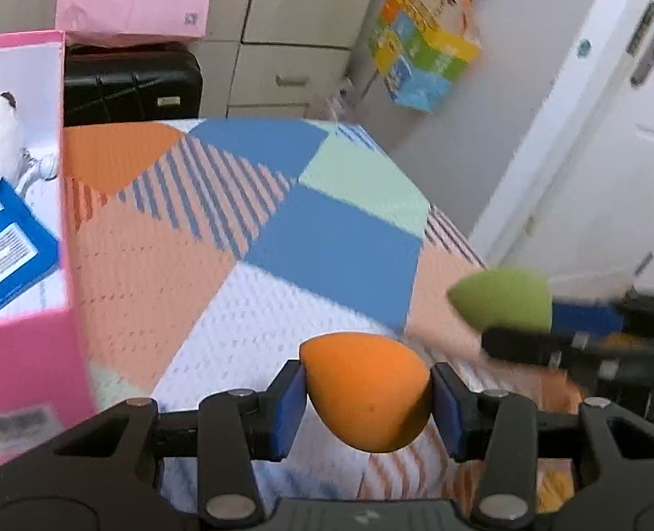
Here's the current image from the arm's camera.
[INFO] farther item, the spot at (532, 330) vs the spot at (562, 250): The spot at (562, 250).
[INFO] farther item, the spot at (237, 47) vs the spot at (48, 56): The spot at (237, 47).
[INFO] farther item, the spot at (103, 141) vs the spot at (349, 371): The spot at (103, 141).
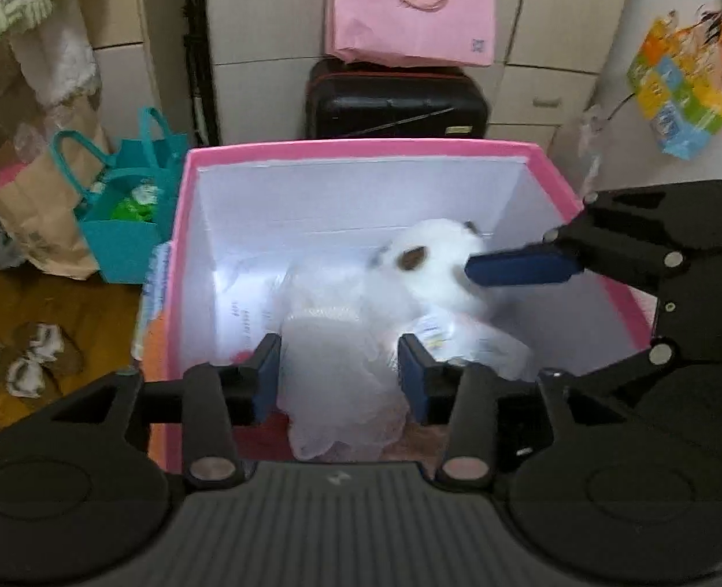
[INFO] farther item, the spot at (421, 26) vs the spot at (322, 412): The spot at (421, 26).
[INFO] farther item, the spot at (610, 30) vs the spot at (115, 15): The spot at (610, 30).
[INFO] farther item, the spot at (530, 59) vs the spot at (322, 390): The spot at (530, 59).
